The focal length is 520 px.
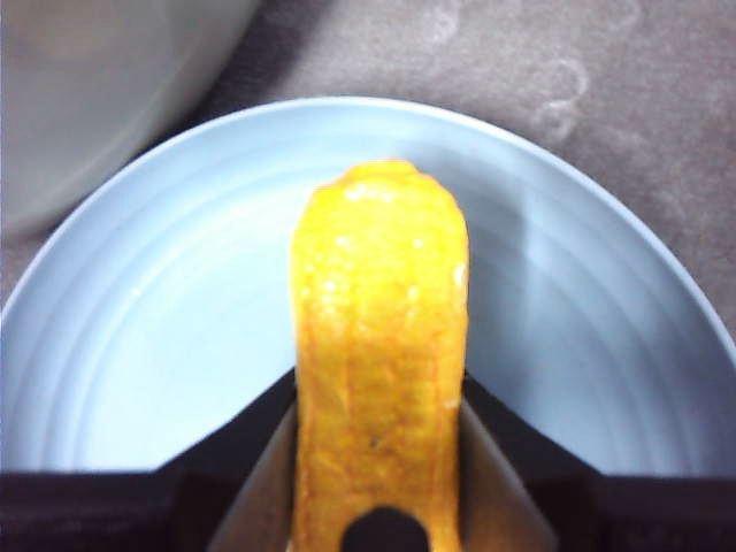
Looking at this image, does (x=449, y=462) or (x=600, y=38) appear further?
(x=600, y=38)

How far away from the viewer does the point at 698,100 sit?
135 millimetres

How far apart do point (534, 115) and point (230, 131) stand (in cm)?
8.3

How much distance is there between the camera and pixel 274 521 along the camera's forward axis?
9.9cm

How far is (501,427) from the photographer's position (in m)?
0.097

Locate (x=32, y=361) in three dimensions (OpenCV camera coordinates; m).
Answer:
(-0.101, 0.026, 0.153)

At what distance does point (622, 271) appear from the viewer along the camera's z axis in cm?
11.9

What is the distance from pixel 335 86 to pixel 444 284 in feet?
0.293

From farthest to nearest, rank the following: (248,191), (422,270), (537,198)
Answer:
(248,191) > (537,198) > (422,270)

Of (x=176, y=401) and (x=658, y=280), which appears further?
(x=176, y=401)

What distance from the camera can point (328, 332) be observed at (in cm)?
9.7

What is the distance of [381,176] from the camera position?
10.4 centimetres

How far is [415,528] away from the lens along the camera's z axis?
90 mm

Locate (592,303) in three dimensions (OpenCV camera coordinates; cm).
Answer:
(5.2, 0.7, 12.6)

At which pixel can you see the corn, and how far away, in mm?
(377, 345), 96 mm

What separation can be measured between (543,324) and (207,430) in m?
0.098

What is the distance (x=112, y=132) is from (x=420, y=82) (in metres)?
0.085

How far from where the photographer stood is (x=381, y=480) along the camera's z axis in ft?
0.320
